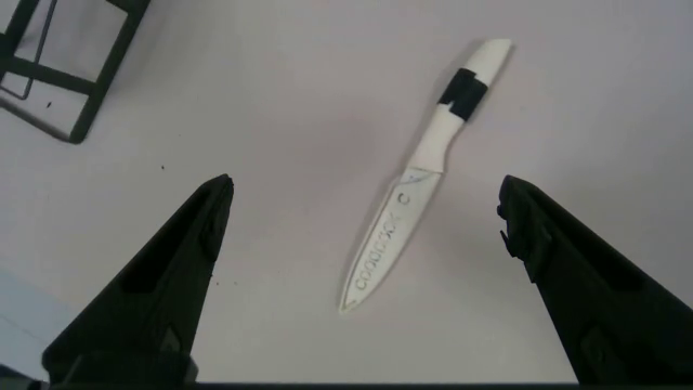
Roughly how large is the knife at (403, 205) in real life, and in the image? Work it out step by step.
Physical size ≈ 20.2 cm
Opposite edges: (346, 312), (492, 39)
Size in the image = √((492 − 346)² + (312 − 39)²) = 310 px
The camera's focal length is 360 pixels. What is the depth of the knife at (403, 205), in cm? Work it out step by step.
Distance = focal length × physical size ÷ size in the image = 360 × 20.2 ÷ 310 = 23.5 cm
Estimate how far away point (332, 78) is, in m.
0.249
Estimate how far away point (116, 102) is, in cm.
29.1
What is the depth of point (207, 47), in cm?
27.3
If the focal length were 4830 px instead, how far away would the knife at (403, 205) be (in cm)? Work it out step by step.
Distance = focal length × physical size ÷ size in the image = 4830 × 20.2 ÷ 310 = 314.7 cm
